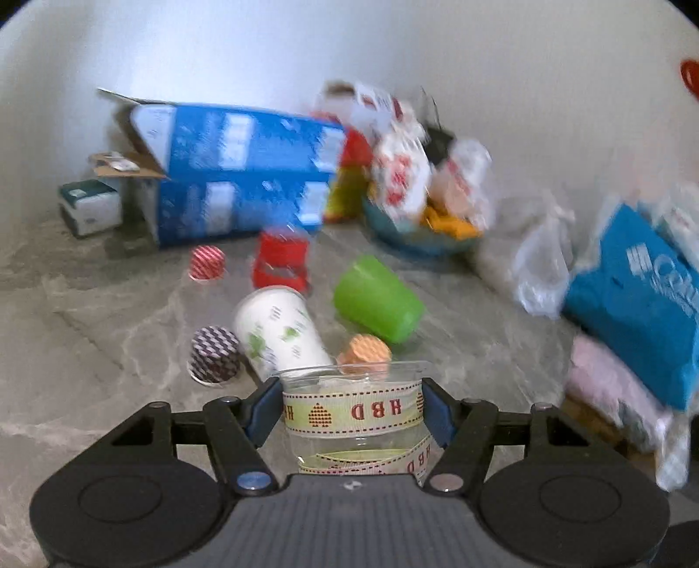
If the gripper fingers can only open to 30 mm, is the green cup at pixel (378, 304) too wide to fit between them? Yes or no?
Yes

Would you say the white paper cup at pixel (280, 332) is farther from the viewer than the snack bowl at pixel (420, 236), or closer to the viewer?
Closer

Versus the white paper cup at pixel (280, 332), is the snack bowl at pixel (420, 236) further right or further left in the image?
Right

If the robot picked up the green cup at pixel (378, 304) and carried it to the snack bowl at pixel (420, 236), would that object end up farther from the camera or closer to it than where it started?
Farther

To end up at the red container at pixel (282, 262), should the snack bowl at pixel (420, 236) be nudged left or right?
Left

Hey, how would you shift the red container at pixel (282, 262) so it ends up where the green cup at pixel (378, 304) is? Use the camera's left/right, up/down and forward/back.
106 mm right / 47 mm down / 25 mm back

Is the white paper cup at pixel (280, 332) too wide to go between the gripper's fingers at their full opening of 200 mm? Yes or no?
No

